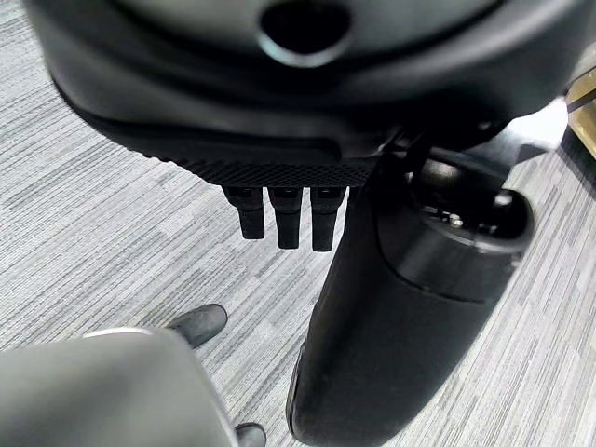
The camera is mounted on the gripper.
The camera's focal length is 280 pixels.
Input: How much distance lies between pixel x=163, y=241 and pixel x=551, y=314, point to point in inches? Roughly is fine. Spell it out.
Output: Forty-five inches
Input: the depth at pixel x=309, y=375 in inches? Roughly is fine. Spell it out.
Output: Three inches
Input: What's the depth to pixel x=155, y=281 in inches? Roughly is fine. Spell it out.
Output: Twenty-one inches
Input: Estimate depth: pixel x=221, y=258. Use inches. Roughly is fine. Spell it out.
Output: Twenty-three inches
